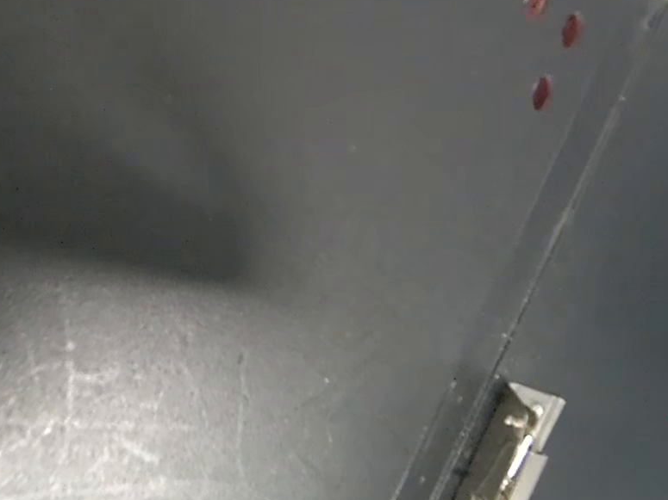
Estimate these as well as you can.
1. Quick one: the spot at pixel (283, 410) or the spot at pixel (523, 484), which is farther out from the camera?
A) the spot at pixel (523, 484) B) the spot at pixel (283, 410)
A
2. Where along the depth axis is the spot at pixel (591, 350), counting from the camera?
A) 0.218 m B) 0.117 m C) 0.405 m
A
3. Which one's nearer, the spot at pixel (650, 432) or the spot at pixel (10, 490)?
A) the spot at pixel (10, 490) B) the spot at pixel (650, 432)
A
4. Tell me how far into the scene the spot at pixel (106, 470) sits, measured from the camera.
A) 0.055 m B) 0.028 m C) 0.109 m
C
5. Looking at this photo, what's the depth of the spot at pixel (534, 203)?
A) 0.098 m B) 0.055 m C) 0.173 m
C
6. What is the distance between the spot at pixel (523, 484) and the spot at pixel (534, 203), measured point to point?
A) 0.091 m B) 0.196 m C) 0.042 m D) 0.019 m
A
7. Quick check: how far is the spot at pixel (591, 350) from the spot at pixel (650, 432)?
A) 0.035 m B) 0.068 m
B
